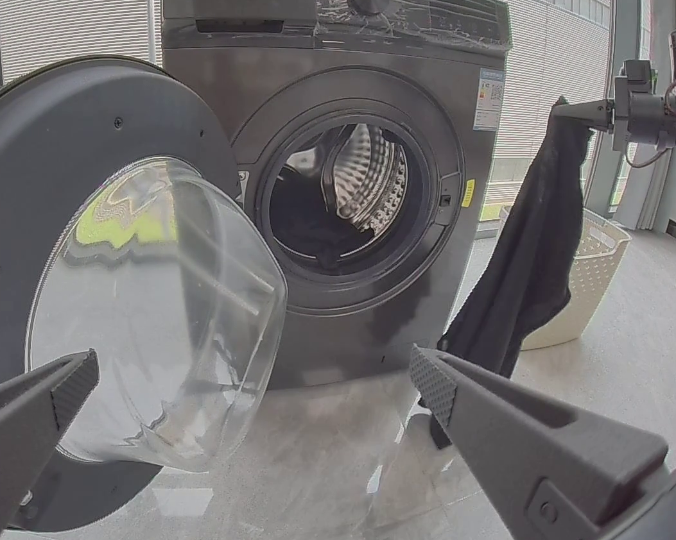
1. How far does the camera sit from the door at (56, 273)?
15.5 centimeters
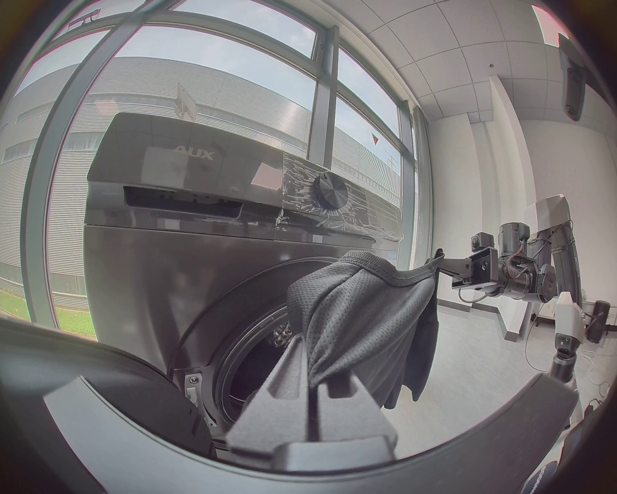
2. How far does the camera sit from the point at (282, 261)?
21.3 centimeters
